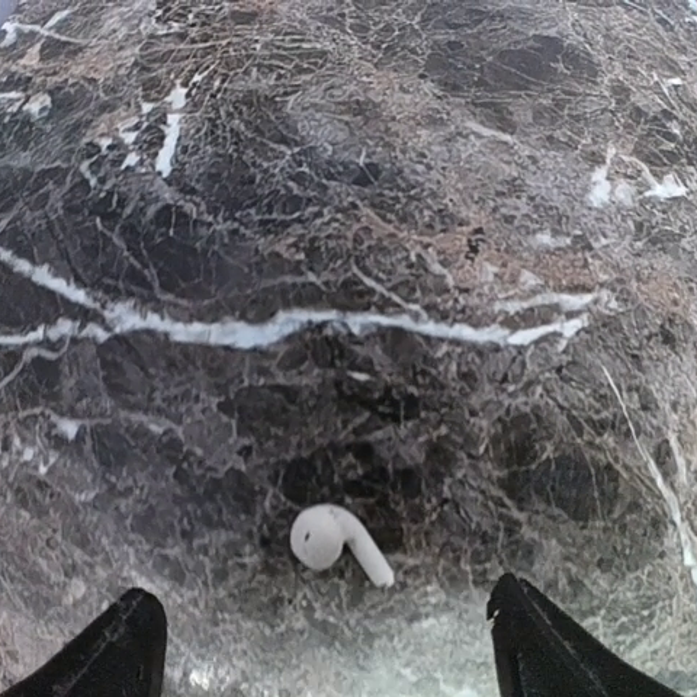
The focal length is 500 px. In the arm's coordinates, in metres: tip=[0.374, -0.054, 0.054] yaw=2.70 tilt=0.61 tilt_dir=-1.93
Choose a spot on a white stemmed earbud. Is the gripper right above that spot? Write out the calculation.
White stemmed earbud: pixel (324, 526)
Spot straight below the gripper: (337, 568)
Error right in the picture ≈ -0.003 m
Error up in the picture ≈ 0.013 m
Picture right, in the arm's axes = (cos(yaw), sin(yaw)) = (cos(2.70), sin(2.70)) = (-0.904, 0.427)
Picture up, in the arm's axes = (-sin(yaw), cos(yaw)) = (-0.427, -0.904)
Move = error right · picture right + error up · picture up = -0.003 · (-0.904, 0.427) + 0.013 · (-0.427, -0.904) = (-0.003, -0.013) m
Goal = tip + move = (0.374, -0.054) + (-0.003, -0.013) = (0.371, -0.067) m
Distance to move = √((-0.003)² + (-0.013)²) = 0.013 m
Lined up (within 0.02 m)? 0.013 < 0.02, so yes
